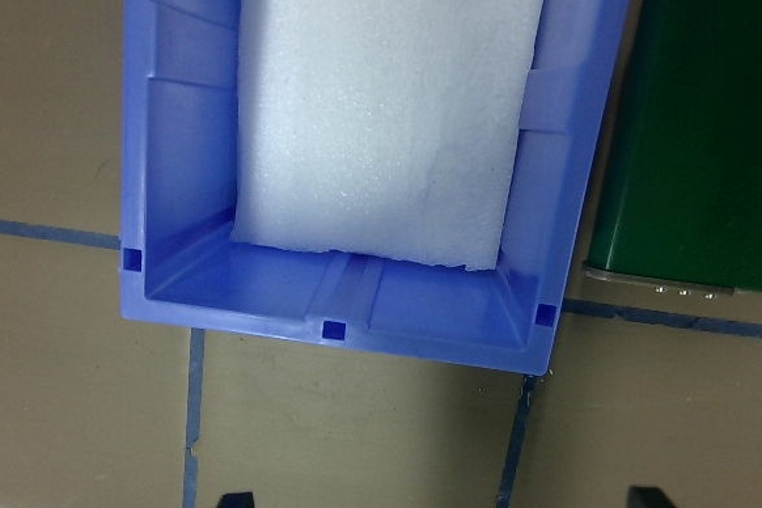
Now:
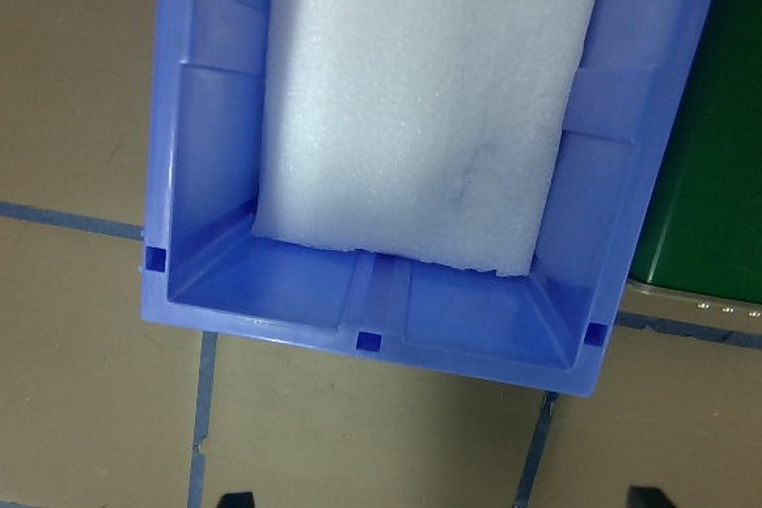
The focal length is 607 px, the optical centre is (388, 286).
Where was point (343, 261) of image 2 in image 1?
[318, 261]
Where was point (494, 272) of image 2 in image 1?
[463, 267]
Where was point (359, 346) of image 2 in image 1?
[325, 335]
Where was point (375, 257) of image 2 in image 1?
[349, 257]
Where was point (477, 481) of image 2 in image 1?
[461, 473]
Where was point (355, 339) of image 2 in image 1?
[321, 328]
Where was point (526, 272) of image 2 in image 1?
[494, 266]
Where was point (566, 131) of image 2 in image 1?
[522, 130]
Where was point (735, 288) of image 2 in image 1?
[688, 271]
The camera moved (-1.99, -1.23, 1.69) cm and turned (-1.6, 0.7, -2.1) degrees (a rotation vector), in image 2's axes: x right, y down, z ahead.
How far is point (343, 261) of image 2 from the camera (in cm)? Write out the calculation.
Same point in image 1: (318, 261)
Lens distortion: small
Without the rotation = (318, 261) rotated by (1.6, -0.7, 2.1) degrees = (312, 241)
Shift in x = 312 - 343 = -31 px
Pixels from centre = 312 - 388 = -76 px
Depth = (focal length * move right - pixels from centre * move ahead) / shift = (607 * (-1.99) - (-76) * 1.69) / (-31) = (-1207.93 - (-128.44)) / (-31) = -1079.49 / (-31) = 34.8 cm
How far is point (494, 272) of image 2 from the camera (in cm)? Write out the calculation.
Same point in image 1: (463, 267)
Lens distortion: small
Without the rotation = (463, 267) rotated by (1.6, -0.7, 2.1) degrees = (457, 253)
Shift in x = 457 - 494 = -37 px
Pixels from centre = 457 - 388 = 69 px
Depth = (focal length * move right - pixels from centre * move ahead) / shift = (607 * (-1.99) - 69 * 1.69) / (-37) = (-1207.93 - 116.61) / (-37) = -1324.54 / (-37) = 35.8 cm
